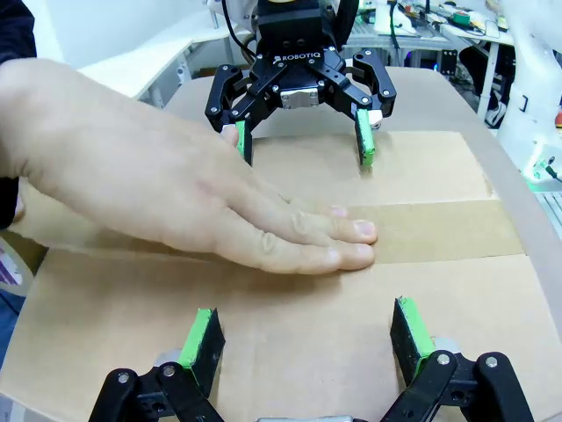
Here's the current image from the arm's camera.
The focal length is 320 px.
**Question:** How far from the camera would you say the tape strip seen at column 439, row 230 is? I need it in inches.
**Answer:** Looks like 7.3 in.

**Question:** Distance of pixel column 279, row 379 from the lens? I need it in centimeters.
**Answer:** About 13.5 cm.

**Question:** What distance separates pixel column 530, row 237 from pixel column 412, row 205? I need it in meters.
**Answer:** The distance is about 0.220 m.

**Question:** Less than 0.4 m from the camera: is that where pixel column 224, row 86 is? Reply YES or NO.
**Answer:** YES.

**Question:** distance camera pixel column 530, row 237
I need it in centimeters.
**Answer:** Its depth is about 28.9 cm.

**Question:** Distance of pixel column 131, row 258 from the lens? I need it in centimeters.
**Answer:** The depth is 19.6 cm.

